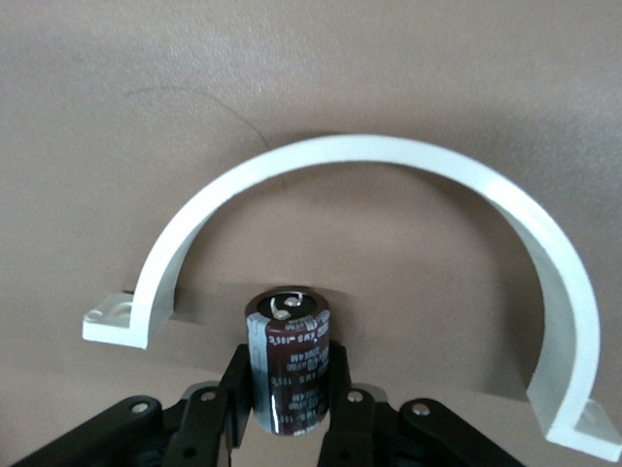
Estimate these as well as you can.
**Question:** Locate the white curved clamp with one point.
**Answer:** 393,151

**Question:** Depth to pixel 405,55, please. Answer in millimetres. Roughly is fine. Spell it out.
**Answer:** One hundred twenty-two millimetres.

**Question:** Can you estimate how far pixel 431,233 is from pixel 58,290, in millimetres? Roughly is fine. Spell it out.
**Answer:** One hundred fifty-seven millimetres.

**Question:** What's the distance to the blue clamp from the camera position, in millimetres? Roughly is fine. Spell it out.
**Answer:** No blue clamp in view.

